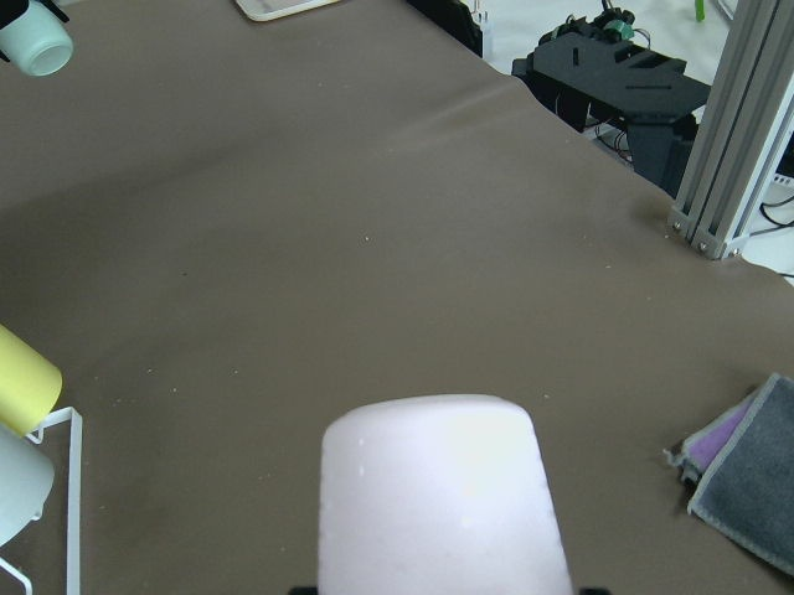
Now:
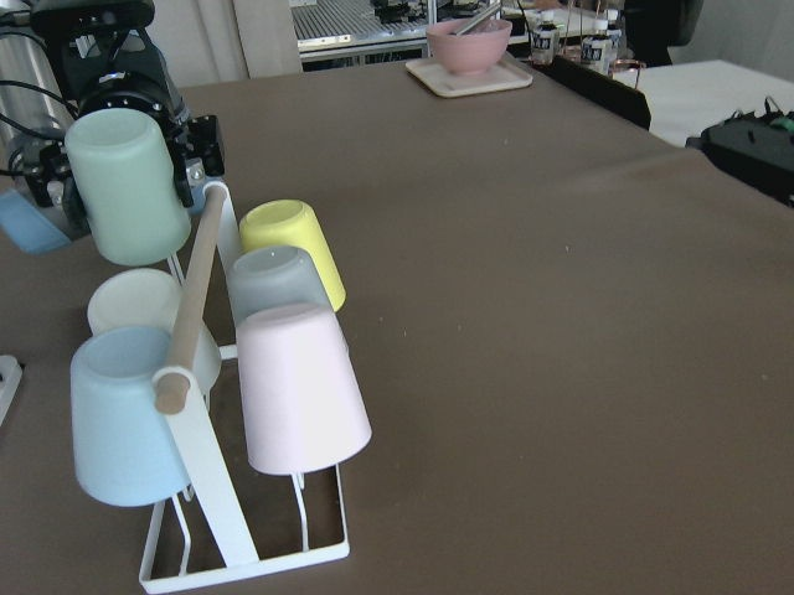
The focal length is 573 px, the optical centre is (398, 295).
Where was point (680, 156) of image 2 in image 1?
[502, 90]
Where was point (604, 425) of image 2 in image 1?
hidden
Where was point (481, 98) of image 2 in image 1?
[301, 20]
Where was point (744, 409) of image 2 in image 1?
hidden
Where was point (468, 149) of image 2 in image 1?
[276, 100]
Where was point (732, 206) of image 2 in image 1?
[546, 156]
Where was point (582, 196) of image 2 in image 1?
[392, 158]
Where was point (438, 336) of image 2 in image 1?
[212, 385]
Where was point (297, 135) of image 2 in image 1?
[82, 98]
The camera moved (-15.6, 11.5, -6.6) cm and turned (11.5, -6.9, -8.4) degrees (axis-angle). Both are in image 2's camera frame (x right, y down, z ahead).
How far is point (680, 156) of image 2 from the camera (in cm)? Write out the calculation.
In image 1: (502, 90)
Lens distortion: small
Corrected for the turn = (502, 90) rotated by (-11.5, 6.9, 8.4) degrees = (589, 230)
Shift in x = 589 − 680 = -91 px
Pixels from centre = 589 − 398 = 191 px
Depth = (focal length × move right − pixels from centre × move ahead) / shift = (573 × (-15.6) − 191 × (-6.6)) / (-91) = (-8938.8 − (-1260.6)) / (-91) = -7678.2 / (-91) = 84.4 cm
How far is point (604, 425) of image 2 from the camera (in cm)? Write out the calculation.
In image 1: hidden, so can't triangulate
Estimated depth ≈ 44.8 cm
